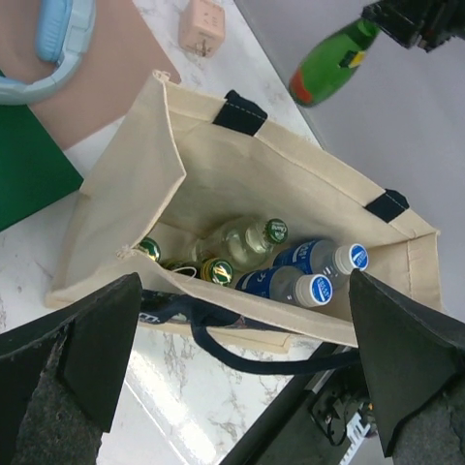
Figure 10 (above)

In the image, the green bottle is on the right.
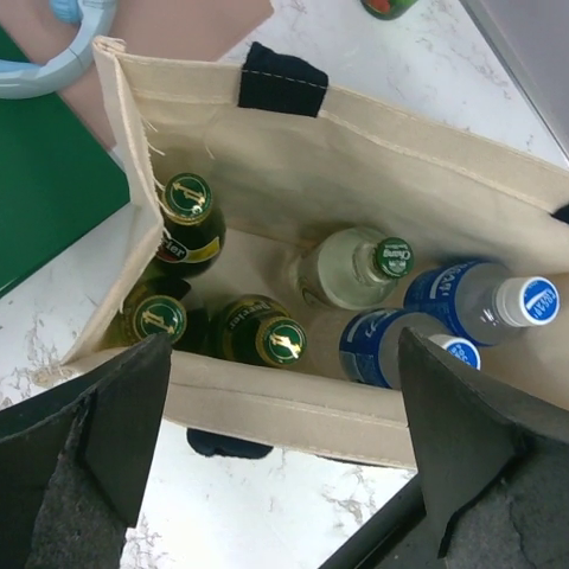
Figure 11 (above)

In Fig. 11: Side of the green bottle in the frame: left.
